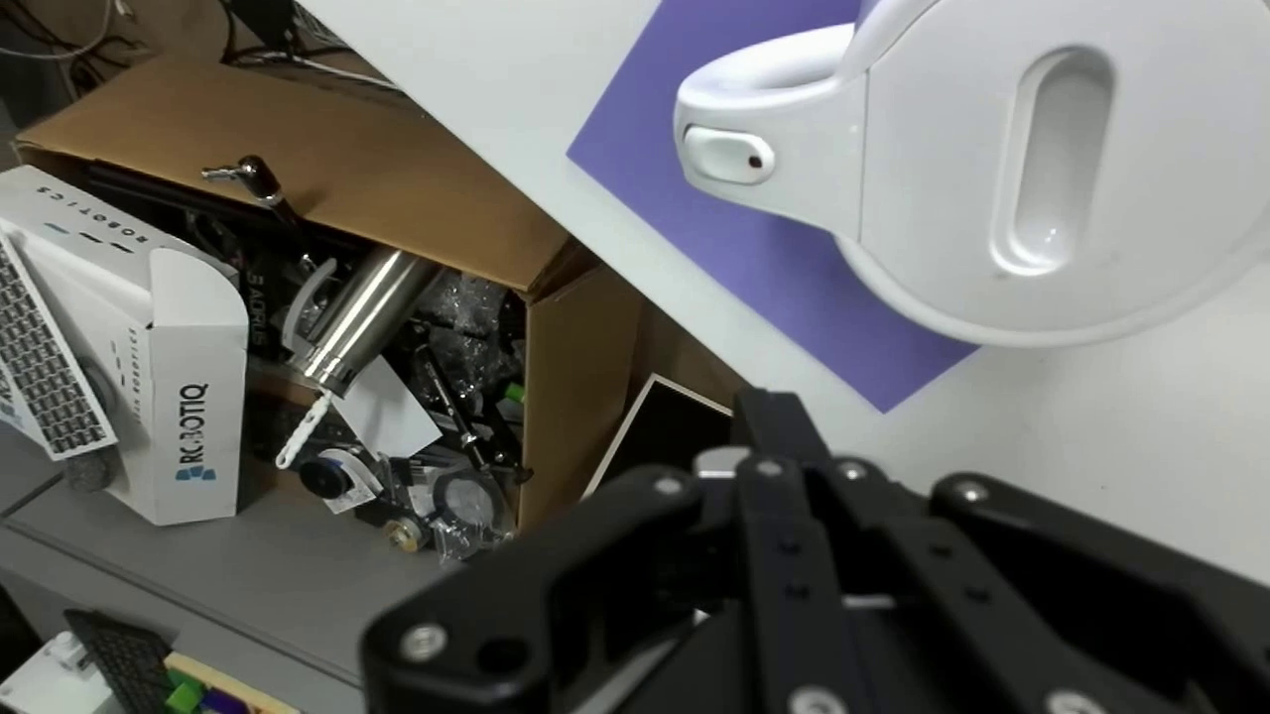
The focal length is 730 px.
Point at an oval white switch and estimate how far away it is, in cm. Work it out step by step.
Position in the image: (728, 155)
Opposite edges: (723, 182), (732, 131)
Apparent size = √((732 - 723)² + (182 - 131)²) = 52 px
Actual size ≈ 1.6 cm
Distance from the camera = focal length · actual size / apparent size = 730 · 1.6 / 52 = 22.5 cm
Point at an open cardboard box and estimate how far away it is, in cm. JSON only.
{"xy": [586, 396], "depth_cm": 108.9}
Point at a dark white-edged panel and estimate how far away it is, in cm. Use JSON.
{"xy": [666, 431], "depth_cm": 125.6}
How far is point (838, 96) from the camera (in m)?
0.205
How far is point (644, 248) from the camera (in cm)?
46.4
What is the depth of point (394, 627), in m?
0.088
